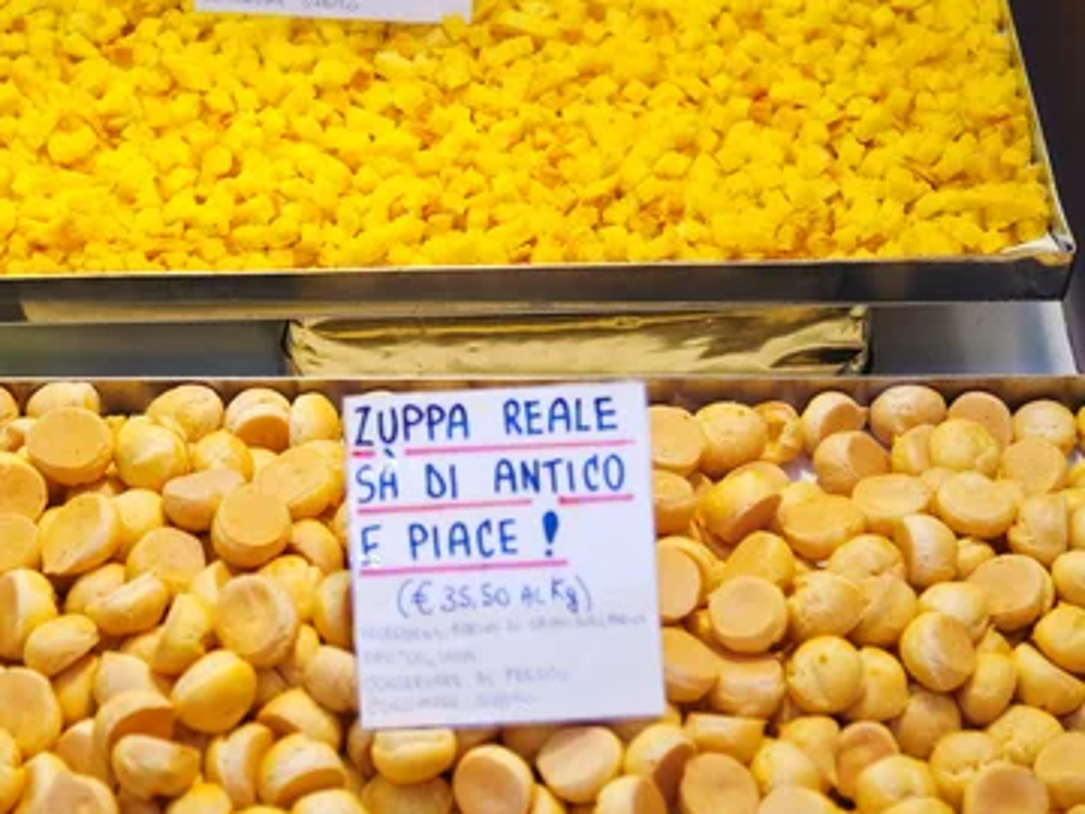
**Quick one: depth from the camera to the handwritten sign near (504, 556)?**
Maybe 1.103 metres.

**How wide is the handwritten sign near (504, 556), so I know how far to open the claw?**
About 0.110 metres across.

